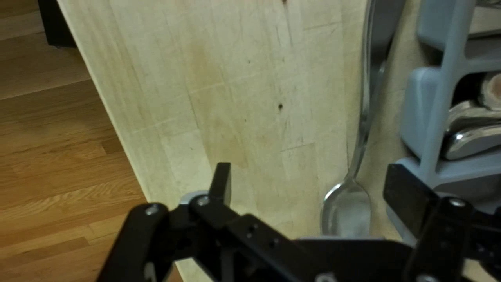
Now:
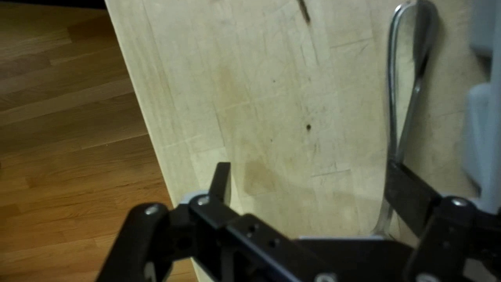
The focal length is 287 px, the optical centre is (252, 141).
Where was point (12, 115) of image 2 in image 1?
out of view
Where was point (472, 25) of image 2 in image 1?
[420, 15]
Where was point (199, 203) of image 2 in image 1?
on the gripper
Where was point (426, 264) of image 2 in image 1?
on the gripper
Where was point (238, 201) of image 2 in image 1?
hidden
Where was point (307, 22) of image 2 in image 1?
[284, 2]
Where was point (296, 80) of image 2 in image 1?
[270, 61]
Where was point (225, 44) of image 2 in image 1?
[198, 21]
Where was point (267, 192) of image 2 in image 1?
[240, 169]
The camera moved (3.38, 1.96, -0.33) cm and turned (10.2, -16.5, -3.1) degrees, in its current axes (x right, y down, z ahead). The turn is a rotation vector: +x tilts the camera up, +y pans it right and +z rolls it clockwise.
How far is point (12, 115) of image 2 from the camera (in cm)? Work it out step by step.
In image 1: out of view, so can't triangulate
Estimated depth ≈ 114.7 cm
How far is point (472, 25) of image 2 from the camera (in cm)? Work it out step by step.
In image 1: (420, 15)
Lens distortion: small
Without the rotation = (420, 15) rotated by (-10.2, 16.5, 3.1) degrees = (547, 62)
Shift in x = 547 − 472 = 75 px
Pixels from centre = 547 − 252 = 295 px
Depth = (focal length × move right − pixels from centre × move ahead) ÷ shift = (287 × 3.38 − 295 × (-0.33)) ÷ 75 = (970.06 − (-97.35)) ÷ 75 = 1067.41 ÷ 75 = 14.2 cm
